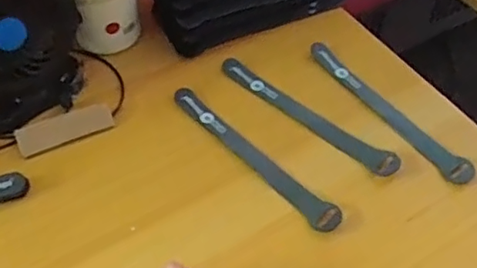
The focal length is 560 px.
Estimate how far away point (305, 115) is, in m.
0.525
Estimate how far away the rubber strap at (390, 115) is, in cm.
53.0
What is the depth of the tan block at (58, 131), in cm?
51.5
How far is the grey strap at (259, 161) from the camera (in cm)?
49.7
